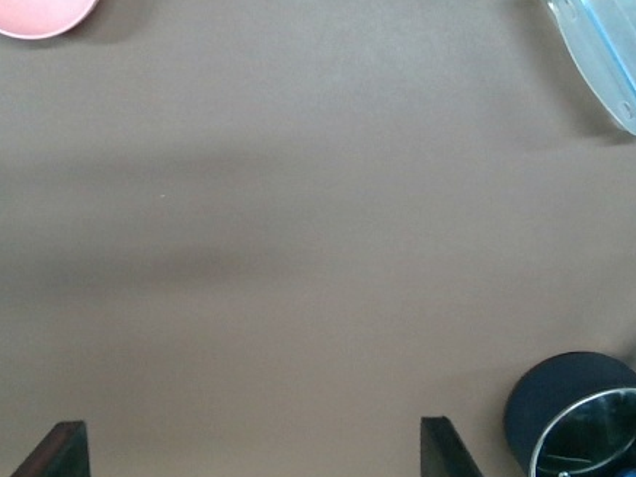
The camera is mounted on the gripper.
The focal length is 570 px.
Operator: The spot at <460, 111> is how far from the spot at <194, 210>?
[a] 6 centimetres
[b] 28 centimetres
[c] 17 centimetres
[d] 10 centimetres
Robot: [b]
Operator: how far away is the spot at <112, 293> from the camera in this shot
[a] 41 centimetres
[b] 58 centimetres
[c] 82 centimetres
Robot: [b]
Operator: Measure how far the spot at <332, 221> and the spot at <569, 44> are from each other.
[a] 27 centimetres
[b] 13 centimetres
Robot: [a]
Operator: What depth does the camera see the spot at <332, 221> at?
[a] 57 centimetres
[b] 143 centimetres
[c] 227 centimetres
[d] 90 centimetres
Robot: [a]
